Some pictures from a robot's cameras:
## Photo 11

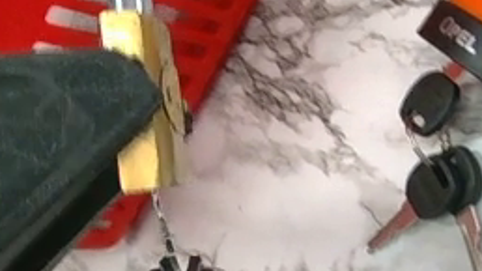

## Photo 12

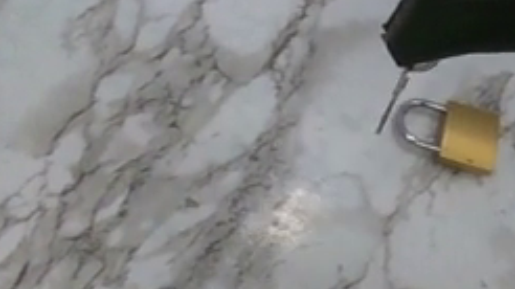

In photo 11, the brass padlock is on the left.
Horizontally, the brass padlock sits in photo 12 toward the right.
